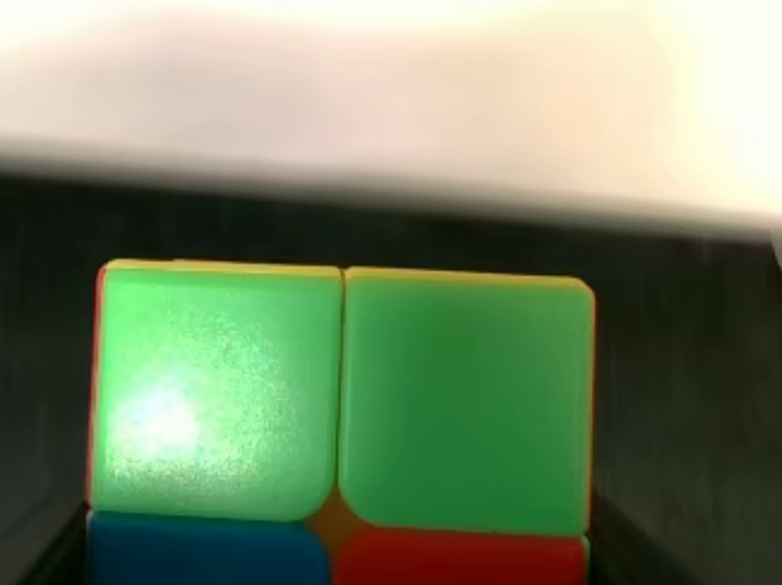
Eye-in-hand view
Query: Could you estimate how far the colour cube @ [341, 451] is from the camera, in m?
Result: 0.085 m
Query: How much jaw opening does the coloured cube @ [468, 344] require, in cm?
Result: 2.7 cm
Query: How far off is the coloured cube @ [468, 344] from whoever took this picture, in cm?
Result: 8.5 cm
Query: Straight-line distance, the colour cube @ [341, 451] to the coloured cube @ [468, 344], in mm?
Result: 18 mm
